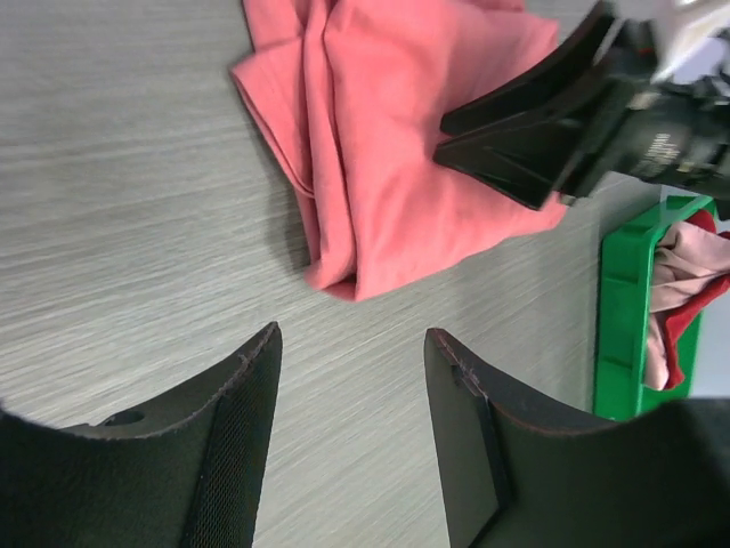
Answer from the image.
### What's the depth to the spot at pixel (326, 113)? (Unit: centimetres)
The spot at pixel (326, 113) sits about 25.2 centimetres away.

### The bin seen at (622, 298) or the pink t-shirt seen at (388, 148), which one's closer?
The pink t-shirt sits closer.

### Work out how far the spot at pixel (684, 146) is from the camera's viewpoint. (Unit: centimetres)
Estimated at 25.6 centimetres.

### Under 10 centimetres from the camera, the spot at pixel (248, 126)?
no

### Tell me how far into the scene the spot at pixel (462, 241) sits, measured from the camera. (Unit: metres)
It's 0.328 metres away.

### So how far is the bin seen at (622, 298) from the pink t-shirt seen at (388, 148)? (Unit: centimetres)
Roughly 42.6 centimetres in a straight line.

